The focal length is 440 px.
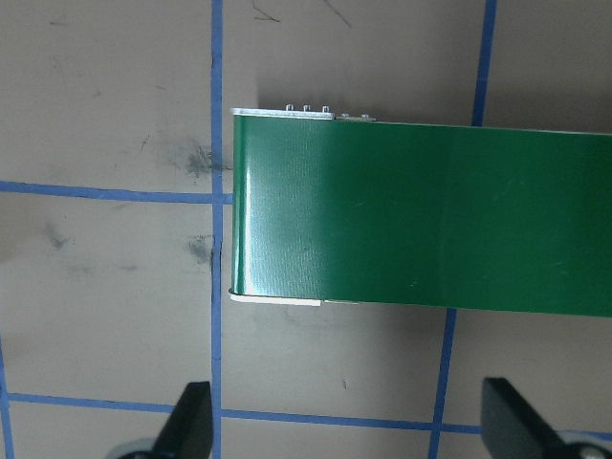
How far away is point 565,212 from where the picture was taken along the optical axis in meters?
0.355

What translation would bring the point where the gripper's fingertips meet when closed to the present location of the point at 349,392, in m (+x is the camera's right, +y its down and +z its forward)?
(0.030, 0.117, 0.314)

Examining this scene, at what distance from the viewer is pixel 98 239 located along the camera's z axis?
448 mm

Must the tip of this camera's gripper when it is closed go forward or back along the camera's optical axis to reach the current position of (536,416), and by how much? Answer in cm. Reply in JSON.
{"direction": "back", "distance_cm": 4.1}

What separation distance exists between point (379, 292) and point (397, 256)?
3.4 cm

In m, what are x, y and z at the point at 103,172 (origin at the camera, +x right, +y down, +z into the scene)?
(-0.202, -0.055, 0.433)

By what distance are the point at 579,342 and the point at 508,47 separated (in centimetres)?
30.2

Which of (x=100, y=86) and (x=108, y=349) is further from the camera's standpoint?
(x=108, y=349)

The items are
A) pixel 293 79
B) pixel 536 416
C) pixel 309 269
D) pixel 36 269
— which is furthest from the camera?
pixel 36 269

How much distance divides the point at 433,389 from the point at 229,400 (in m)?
0.220

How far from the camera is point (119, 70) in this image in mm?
412

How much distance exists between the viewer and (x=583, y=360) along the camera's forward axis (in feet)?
1.500

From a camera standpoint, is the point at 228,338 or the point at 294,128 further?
the point at 228,338

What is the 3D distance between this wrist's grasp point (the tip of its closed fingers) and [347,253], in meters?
0.212

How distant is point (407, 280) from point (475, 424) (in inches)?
8.73

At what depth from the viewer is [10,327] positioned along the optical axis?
47.4cm

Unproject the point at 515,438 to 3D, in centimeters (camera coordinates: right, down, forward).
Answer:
(5.7, 5.8, 12.1)

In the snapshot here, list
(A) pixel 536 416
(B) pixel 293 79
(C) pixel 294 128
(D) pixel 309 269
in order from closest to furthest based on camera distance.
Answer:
(A) pixel 536 416 → (C) pixel 294 128 → (D) pixel 309 269 → (B) pixel 293 79

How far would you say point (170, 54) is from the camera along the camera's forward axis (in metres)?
0.407

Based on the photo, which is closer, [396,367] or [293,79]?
[293,79]

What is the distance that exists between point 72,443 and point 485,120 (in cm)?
56.3

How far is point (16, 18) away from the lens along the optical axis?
0.406 meters

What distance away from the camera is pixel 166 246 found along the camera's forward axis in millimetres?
447

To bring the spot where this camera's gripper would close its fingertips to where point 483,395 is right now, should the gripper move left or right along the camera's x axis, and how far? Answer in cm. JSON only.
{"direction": "right", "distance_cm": 4.5}

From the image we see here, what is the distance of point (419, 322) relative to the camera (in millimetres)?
455

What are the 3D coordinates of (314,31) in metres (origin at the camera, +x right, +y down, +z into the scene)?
(0.004, -0.178, 0.399)

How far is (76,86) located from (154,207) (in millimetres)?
132
